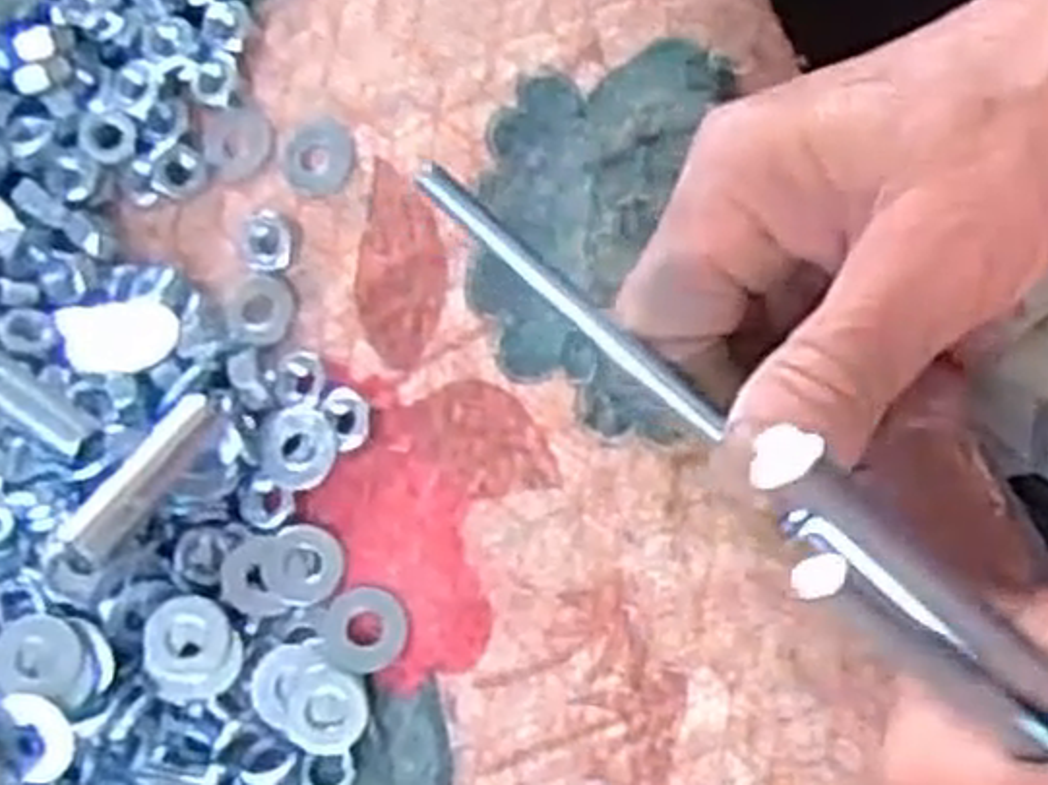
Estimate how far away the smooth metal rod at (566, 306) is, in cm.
27.5
